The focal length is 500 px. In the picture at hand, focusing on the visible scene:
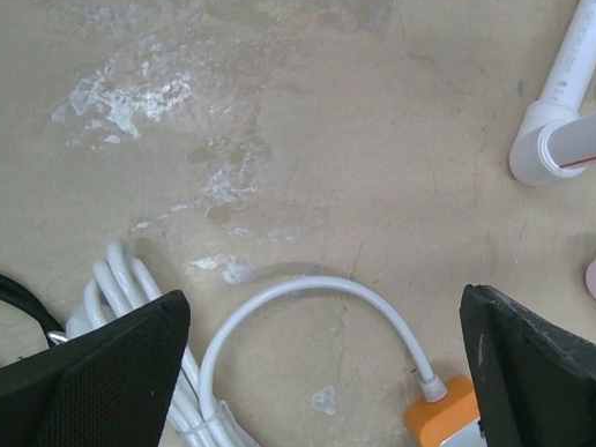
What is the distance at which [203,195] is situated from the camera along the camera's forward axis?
30.0 cm

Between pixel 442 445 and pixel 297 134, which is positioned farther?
pixel 297 134

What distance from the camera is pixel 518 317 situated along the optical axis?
112 mm

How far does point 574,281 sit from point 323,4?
24.0 cm

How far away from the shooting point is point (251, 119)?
303 millimetres

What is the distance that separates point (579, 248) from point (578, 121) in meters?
0.111

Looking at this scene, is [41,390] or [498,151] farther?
[498,151]

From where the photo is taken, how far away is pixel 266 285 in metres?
0.298

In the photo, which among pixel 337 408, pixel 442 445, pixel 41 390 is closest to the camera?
pixel 41 390

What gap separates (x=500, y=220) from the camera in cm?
30.4

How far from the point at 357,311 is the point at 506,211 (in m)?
0.115

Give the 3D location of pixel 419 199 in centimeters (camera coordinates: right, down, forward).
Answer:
(7.6, -1.5, 30.3)

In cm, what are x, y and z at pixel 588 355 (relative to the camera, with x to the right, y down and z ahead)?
(5.5, 2.5, 8.8)

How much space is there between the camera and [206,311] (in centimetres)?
29.6

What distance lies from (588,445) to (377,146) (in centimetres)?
24.5

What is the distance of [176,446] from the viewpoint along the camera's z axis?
29.1 centimetres

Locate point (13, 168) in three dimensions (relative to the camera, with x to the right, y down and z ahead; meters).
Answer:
(-0.158, -0.031, 0.297)

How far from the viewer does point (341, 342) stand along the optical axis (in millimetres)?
297

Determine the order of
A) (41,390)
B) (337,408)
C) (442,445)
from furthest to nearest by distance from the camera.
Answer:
(337,408), (442,445), (41,390)

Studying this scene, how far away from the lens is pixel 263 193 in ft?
0.987

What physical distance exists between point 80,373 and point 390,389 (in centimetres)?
23.9

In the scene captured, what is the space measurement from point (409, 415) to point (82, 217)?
0.722ft
